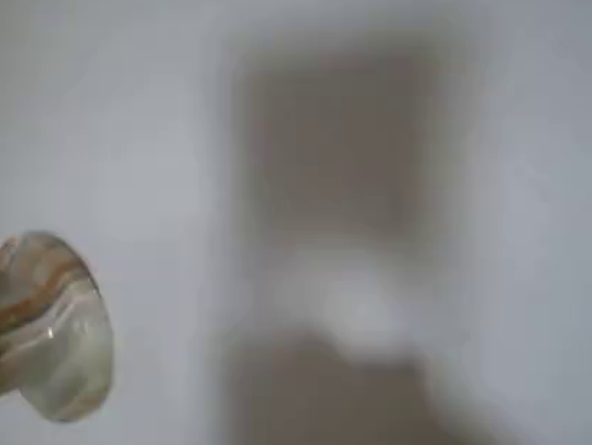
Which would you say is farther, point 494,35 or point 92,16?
point 92,16

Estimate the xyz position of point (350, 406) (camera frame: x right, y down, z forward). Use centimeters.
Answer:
(1.6, 5.2, 13.9)

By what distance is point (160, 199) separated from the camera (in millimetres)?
165

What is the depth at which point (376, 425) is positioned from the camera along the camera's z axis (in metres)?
0.135

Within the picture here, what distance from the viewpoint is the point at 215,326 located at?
0.161 meters

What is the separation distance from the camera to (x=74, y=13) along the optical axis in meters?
0.173

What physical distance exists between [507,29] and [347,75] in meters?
0.035

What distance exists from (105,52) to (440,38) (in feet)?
0.361

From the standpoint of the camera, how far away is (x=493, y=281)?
11.5 cm

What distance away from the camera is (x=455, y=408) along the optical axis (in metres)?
0.123

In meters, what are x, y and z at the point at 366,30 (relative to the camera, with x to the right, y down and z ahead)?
(0.016, -0.044, 0.121)

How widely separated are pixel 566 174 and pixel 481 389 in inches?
2.02

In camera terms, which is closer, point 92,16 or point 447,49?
point 447,49

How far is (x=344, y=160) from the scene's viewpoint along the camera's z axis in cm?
12.9

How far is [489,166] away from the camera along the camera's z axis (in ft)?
0.367

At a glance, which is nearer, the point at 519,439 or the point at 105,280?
the point at 519,439

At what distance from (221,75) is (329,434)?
0.109m

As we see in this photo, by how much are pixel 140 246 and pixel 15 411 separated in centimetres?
14.8

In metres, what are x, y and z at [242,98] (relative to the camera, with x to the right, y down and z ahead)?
(-0.015, -0.034, 0.142)

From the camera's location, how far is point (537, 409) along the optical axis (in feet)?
0.372

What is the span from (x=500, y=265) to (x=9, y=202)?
0.660ft
